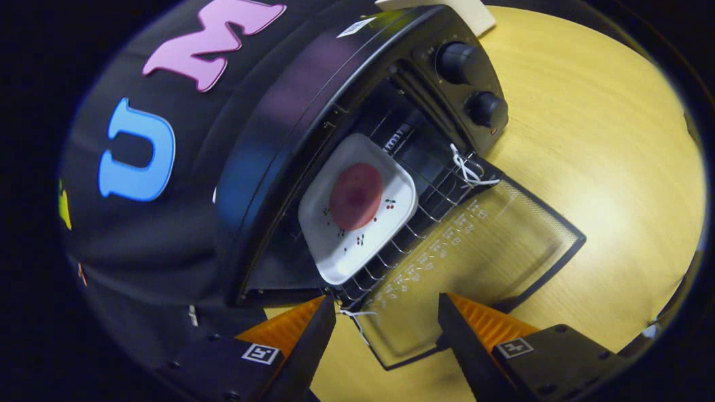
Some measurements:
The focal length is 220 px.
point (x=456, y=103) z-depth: 13.9 centimeters
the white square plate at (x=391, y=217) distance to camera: 19.8 centimeters
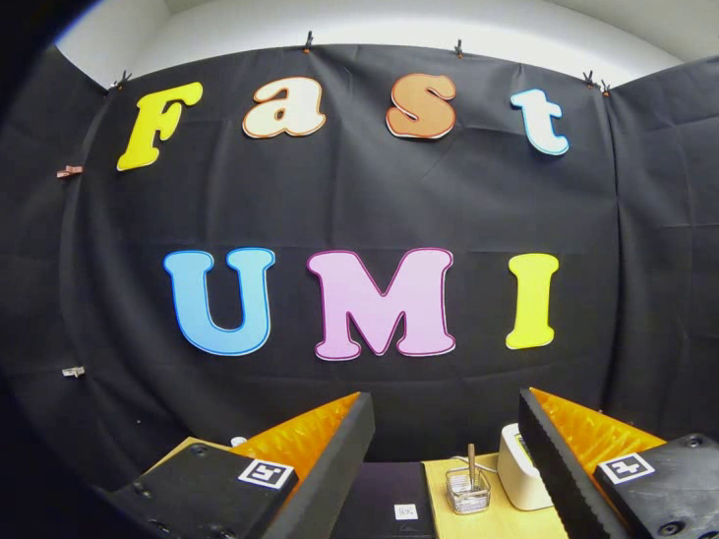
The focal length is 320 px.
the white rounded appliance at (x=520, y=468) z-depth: 42.0 centimeters
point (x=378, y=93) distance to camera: 87.8 centimeters
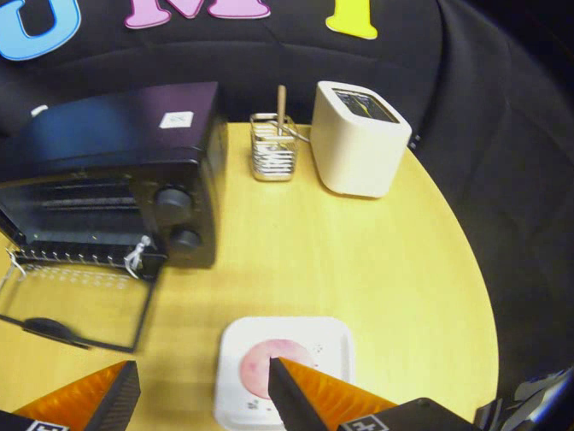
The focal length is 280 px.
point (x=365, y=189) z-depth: 47.4 centimeters
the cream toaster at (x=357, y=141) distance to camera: 40.6 centimeters
